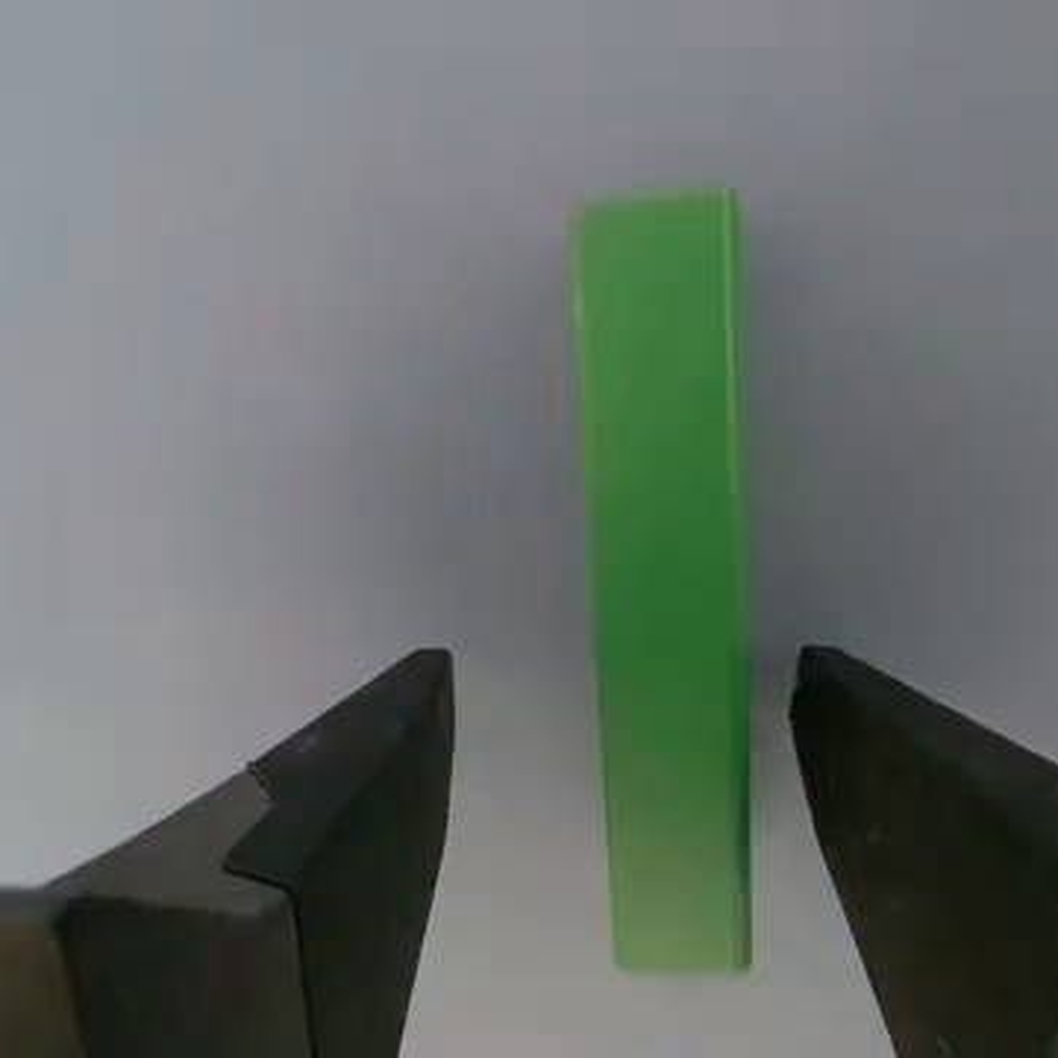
Estimate the actual length of the long green brick. Answer in inches.

3.1 inches

At what distance from the camera does the long green brick appear, in inches?

3.6 inches

How wide does the hand have to open to take the long green brick, in inches?

0.6 inches

